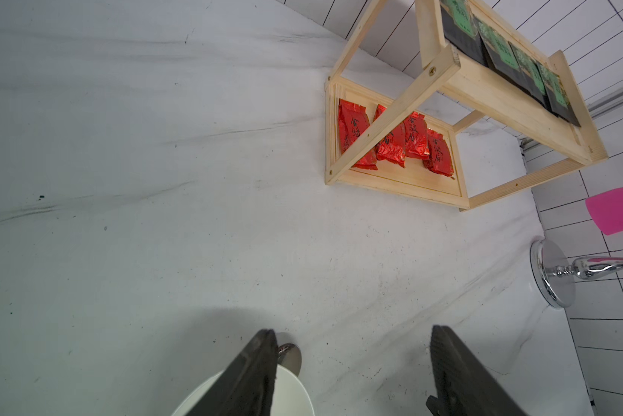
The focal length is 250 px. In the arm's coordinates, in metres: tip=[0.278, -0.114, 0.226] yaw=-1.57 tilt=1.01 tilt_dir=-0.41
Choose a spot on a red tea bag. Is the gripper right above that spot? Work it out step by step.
Red tea bag: pixel (391, 148)
Spot straight below the gripper: (237, 324)
Offset right in the picture ≈ 0.183 m
Offset up in the picture ≈ 0.231 m
Picture right, in the arm's axes = (cos(yaw), sin(yaw)) = (cos(-1.57), sin(-1.57)) = (0.001, -1.000)
Picture up, in the arm's axes = (-sin(yaw), cos(yaw)) = (1.000, 0.001)
Move = offset right × picture right + offset up × picture up = 0.183 × (0.001, -1.000) + 0.231 × (1.000, 0.001) = (0.231, -0.183) m
Goal = tip + move = (0.278, -0.114) + (0.231, -0.183) = (0.509, -0.297) m
Length of the move = √(0.231² + (-0.183)²) = 0.295 m
Lined up (within 0.02 m)? 0.295 ≥ 0.02, so no
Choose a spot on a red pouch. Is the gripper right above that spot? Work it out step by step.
Red pouch: pixel (353, 121)
Spot straight below the gripper: (237, 324)
Offset right in the picture ≈ 0.113 m
Offset up in the picture ≈ 0.251 m
Picture right, in the arm's axes = (cos(yaw), sin(yaw)) = (cos(-1.57), sin(-1.57)) = (0.001, -1.000)
Picture up, in the arm's axes = (-sin(yaw), cos(yaw)) = (1.000, 0.001)
Move = offset right × picture right + offset up × picture up = 0.113 × (0.001, -1.000) + 0.251 × (1.000, 0.001) = (0.251, -0.113) m
Goal = tip + move = (0.278, -0.114) + (0.251, -0.113) = (0.529, -0.227) m
Length of the move = √(0.251² + (-0.113)²) = 0.275 m
Lined up (within 0.02 m)? 0.275 ≥ 0.02, so no
